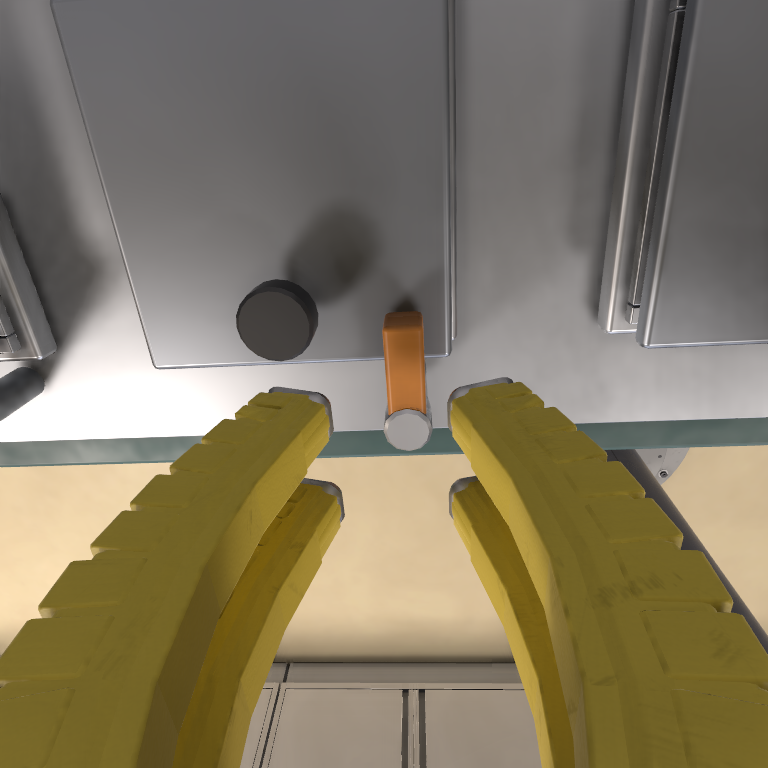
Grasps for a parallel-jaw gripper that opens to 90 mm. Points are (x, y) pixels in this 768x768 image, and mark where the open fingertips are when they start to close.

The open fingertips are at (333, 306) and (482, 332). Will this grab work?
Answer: No

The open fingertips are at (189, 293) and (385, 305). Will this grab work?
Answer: Yes

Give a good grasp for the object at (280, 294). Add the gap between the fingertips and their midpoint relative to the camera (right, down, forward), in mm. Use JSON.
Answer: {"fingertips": [[230, 267], [340, 347]], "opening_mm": 48, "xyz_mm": [-35, -27, 184]}

